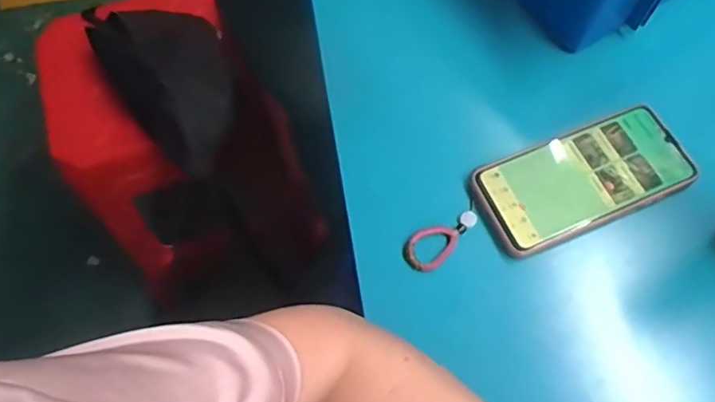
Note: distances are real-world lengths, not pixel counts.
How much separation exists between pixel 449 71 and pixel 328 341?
0.35 m

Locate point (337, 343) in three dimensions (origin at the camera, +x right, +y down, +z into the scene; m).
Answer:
(-0.012, 0.087, 0.340)

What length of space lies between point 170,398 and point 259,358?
5.8 cm

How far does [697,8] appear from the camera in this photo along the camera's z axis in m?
0.53

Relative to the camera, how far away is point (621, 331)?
0.50 metres

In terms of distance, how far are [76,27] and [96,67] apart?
0.08 m

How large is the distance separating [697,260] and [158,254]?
0.72 meters

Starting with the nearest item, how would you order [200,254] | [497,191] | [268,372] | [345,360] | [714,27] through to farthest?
[268,372]
[345,360]
[497,191]
[714,27]
[200,254]

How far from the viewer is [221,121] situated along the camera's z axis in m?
0.75

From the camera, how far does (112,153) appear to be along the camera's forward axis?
2.687ft

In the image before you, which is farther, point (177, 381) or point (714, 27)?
point (714, 27)

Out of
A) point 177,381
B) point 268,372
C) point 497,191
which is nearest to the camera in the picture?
point 177,381

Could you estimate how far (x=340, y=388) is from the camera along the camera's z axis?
338mm

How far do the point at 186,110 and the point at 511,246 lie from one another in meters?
0.50

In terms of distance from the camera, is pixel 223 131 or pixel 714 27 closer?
pixel 714 27

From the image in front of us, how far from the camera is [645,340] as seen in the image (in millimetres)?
487

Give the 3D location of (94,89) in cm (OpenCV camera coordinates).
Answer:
(-38.4, -16.2, 82.0)

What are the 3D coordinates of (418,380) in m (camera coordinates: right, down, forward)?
(0.037, 0.109, 0.335)

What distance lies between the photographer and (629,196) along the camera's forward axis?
0.43m

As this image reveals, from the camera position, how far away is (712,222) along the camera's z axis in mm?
462

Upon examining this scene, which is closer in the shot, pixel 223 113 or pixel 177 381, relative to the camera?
pixel 177 381

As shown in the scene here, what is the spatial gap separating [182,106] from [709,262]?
0.62m

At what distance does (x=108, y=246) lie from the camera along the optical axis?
1.31 metres
